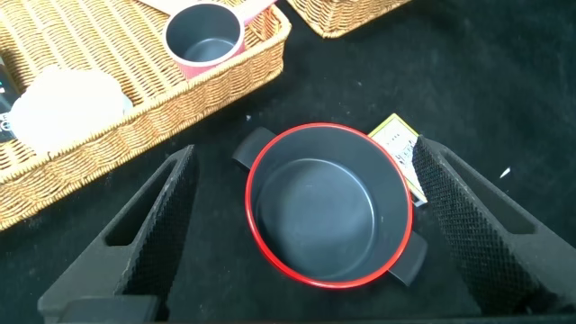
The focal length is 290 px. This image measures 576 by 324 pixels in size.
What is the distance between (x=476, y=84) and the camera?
16.09 inches

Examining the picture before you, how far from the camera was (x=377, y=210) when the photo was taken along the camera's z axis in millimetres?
307

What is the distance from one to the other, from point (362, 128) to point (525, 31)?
1.152ft

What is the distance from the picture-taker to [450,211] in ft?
0.324

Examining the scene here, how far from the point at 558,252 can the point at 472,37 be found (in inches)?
19.14

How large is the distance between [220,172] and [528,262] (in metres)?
0.281

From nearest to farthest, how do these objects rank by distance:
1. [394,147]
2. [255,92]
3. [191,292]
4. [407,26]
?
1. [191,292]
2. [394,147]
3. [255,92]
4. [407,26]

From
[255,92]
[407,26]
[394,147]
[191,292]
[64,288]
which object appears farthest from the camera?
[407,26]

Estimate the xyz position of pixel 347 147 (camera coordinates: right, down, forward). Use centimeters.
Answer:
(6.7, -1.4, 29.8)

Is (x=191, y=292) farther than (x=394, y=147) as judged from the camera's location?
No

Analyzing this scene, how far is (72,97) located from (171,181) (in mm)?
272

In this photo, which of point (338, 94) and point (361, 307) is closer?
point (361, 307)

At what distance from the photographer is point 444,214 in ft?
0.341

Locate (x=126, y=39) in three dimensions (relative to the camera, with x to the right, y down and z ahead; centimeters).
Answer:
(-20.2, -15.8, 37.3)

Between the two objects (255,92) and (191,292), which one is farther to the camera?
(255,92)

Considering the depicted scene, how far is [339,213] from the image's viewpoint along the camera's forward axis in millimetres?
311

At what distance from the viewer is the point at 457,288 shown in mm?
293

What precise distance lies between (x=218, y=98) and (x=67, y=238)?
0.672ft

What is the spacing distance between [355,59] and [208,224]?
0.957 feet

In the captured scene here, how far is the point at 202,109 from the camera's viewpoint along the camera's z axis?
328 mm

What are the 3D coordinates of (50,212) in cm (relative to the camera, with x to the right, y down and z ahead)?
(-23.1, 5.2, 28.6)

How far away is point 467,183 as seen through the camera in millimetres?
96

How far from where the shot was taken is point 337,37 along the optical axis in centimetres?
41.7
